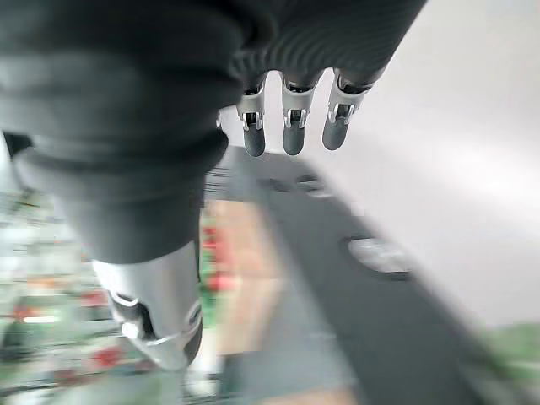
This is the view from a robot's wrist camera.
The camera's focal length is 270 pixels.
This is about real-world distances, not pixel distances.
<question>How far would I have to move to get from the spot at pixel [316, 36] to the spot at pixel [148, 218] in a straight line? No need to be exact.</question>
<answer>0.07 metres</answer>
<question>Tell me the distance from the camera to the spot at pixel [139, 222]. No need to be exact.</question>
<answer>0.06 metres</answer>
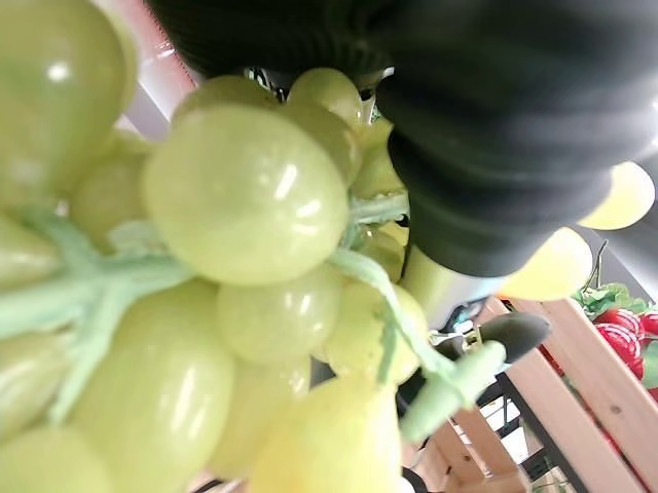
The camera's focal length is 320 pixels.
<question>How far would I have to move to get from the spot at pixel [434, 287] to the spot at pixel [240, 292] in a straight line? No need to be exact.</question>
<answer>0.05 metres</answer>
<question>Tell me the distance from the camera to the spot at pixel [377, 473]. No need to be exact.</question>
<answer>0.07 metres</answer>
